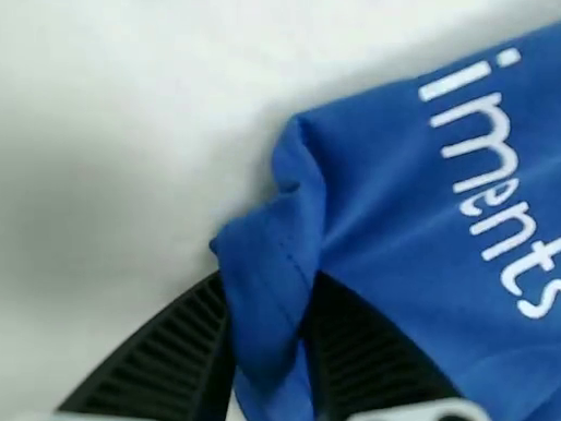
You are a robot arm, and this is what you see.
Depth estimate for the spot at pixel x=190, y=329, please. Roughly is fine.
Its depth is about 10 cm.

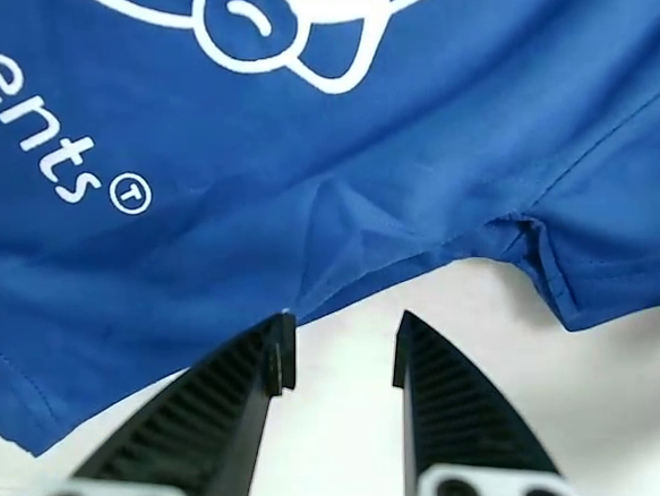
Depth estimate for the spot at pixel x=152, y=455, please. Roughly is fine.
Its depth is about 8 cm.

